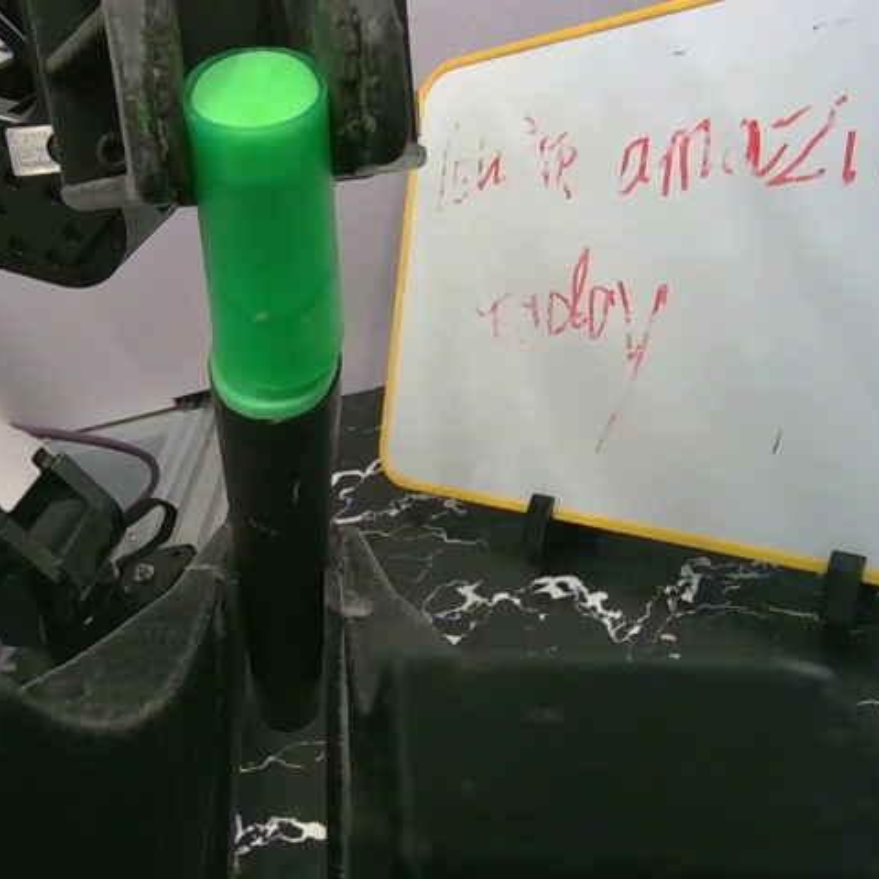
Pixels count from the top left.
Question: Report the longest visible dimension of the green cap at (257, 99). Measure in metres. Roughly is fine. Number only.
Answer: 0.04

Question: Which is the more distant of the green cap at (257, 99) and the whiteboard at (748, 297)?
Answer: whiteboard

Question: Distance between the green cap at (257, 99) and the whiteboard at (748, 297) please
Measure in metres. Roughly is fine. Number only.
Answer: 0.37

